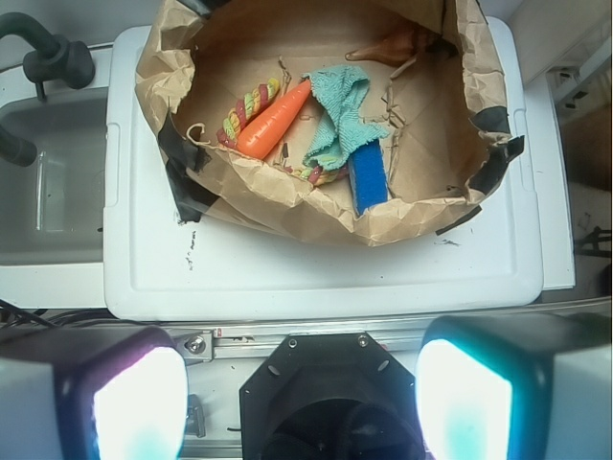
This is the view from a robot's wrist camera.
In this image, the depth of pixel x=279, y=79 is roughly 11.8in.
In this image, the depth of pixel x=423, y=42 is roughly 10.8in.
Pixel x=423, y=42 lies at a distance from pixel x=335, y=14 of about 3.3in.
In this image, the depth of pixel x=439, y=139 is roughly 11.3in.
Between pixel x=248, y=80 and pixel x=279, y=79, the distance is 1.2in.
